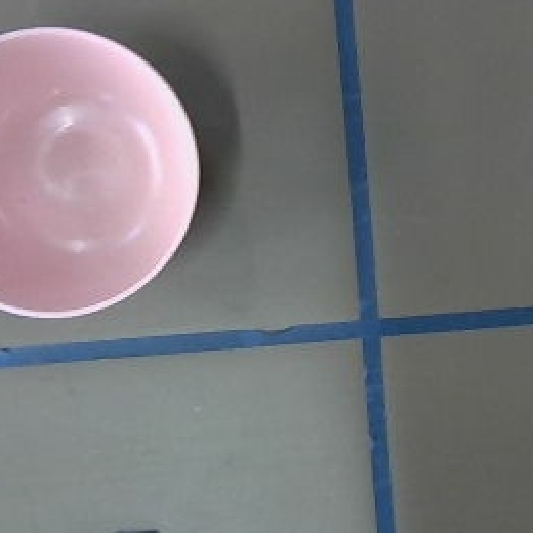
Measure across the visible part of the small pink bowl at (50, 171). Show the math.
Physical size ≈ 13.4 cm
Edges: (51, 27), (51, 316)
Size in the image = 316 - 27 = 289 px
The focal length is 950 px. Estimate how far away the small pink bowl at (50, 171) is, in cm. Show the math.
Depth = focal length × physical size / size in the image = 950 × 13.4 / 289 = 44.0 cm
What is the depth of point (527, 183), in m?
0.497
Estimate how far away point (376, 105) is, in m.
0.495
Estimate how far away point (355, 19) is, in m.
0.494
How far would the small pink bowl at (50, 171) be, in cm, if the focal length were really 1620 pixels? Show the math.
Depth = focal length × physical size / size in the image = 1620 × 13.4 / 289 = 75.1 cm
